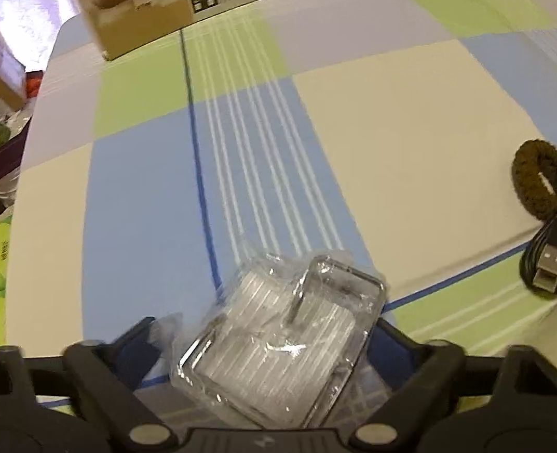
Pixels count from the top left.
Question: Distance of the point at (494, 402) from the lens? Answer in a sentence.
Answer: The point at (494, 402) is at a depth of 6.4 centimetres.

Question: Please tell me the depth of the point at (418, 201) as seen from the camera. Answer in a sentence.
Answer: The camera is separated from the point at (418, 201) by 19.0 centimetres.

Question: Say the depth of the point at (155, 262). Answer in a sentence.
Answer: The picture puts the point at (155, 262) at a depth of 19.0 centimetres.

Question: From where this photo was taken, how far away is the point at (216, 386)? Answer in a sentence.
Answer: In this image, the depth of the point at (216, 386) is roughly 14.9 centimetres.

